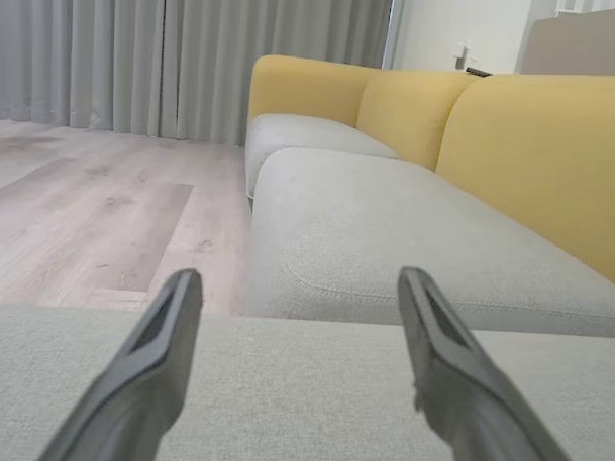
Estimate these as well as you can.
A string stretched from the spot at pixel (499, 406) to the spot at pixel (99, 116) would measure 3.89 m.
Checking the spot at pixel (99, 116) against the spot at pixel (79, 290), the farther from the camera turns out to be the spot at pixel (99, 116).
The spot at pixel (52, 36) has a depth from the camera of 3.35 m.
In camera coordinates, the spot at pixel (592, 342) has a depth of 0.50 m.
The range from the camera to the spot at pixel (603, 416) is 0.34 m.
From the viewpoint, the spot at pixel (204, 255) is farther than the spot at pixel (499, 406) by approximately 1.47 m.
